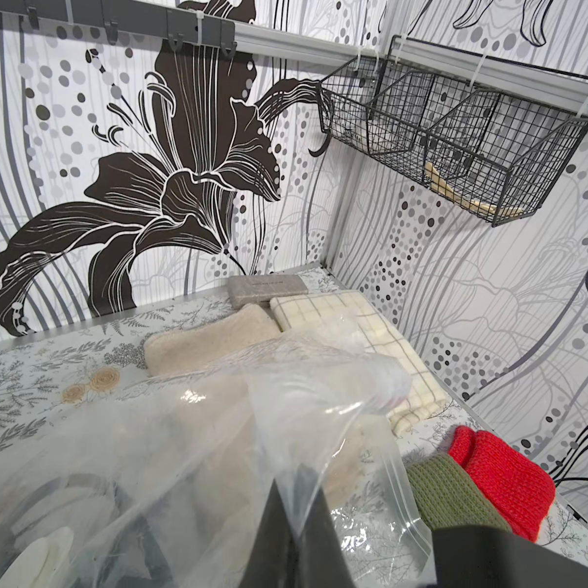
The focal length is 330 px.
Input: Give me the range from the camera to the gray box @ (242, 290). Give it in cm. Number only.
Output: 65.4
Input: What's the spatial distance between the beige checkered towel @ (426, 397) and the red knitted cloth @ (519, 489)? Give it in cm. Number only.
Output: 15.7
